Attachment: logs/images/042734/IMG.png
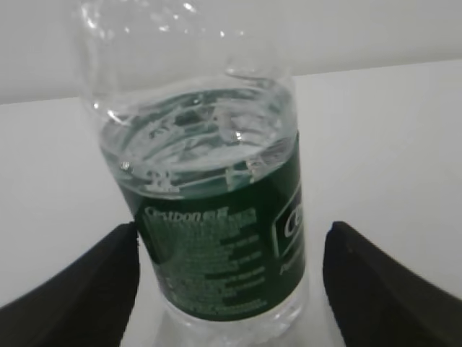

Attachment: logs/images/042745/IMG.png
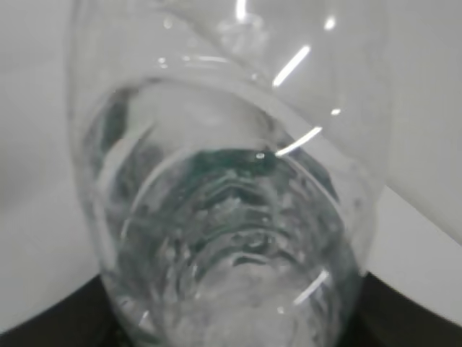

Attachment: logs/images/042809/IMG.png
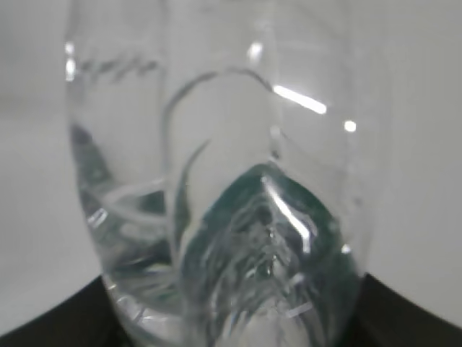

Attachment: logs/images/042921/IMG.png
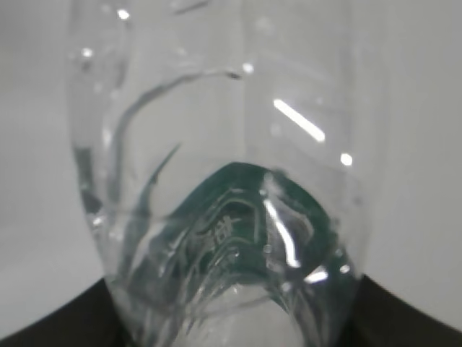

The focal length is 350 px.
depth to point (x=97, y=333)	6.2 cm
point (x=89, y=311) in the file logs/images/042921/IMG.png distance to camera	7.0 cm
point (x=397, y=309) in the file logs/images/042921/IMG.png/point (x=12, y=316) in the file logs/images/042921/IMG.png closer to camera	point (x=397, y=309) in the file logs/images/042921/IMG.png
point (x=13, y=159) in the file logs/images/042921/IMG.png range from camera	22.4 cm
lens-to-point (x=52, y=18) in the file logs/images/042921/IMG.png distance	23.1 cm
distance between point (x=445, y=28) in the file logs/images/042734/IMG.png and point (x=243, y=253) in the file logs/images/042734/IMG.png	32.3 cm
